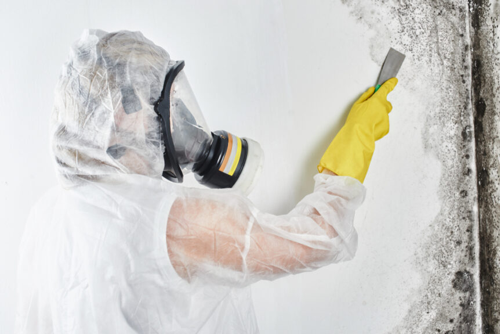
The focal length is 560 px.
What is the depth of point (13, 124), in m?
1.12
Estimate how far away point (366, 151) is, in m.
1.08
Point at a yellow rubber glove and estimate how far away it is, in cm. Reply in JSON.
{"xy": [359, 133], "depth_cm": 108.1}
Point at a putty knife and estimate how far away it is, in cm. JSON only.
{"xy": [390, 67], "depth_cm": 118.0}
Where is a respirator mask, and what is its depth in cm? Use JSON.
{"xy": [200, 142], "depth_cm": 95.2}
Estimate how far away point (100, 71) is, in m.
0.85
